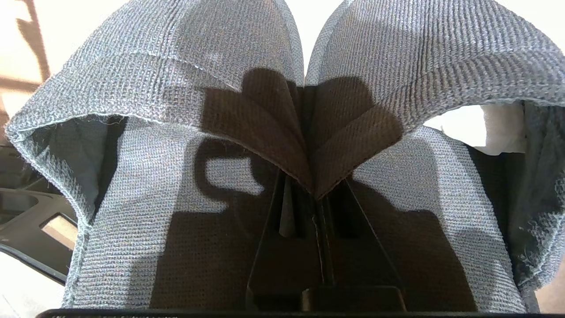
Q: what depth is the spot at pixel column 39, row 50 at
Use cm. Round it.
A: 38 centimetres.
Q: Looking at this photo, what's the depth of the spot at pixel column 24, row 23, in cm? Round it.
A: 37 centimetres.
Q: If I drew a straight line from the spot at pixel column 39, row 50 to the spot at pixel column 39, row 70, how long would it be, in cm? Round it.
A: 3 centimetres.
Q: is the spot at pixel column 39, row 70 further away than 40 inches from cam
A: No.
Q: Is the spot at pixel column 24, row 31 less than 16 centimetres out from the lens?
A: No.
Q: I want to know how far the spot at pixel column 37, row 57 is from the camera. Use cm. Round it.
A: 39 centimetres.
